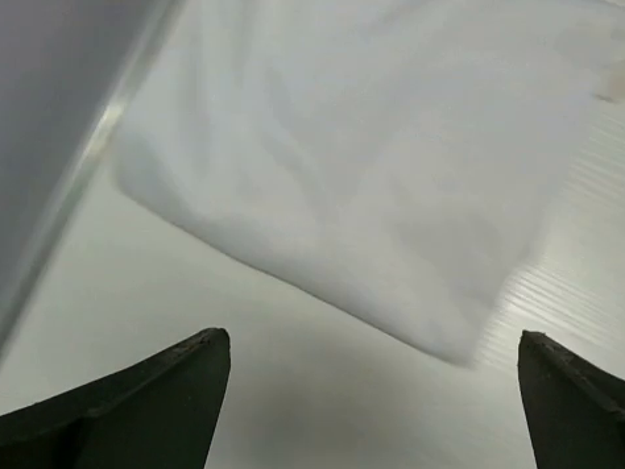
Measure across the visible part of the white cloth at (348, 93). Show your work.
Actual size ≈ 26.0 cm
Opposite edges: (184, 13), (552, 194)
Apparent size = sqrt((552 - 184)^2 + (194 - 13)^2) = 410 px
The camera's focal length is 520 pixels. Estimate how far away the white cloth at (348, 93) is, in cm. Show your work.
Depth = focal length * actual size / apparent size = 520 * 26.0 / 410 = 33.0 cm
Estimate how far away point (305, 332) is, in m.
0.311
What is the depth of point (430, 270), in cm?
31.5
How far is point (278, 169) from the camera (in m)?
0.318
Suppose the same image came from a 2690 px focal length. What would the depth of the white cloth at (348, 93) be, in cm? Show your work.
Depth = focal length * actual size / apparent size = 2690 * 26.0 / 410 = 170.6 cm
